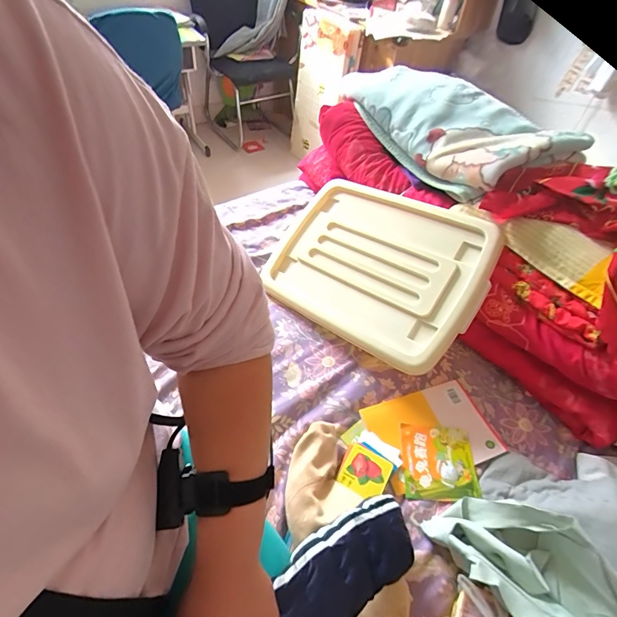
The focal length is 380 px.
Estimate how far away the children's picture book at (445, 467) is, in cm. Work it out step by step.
Edges: (402, 469), (476, 469)
Real size: about 14.1 cm
Size in pixels = 476 - 402 = 74 px
Depth = focal length * real size / size in pixels = 380 * 14.1 / 74 = 72.4 cm
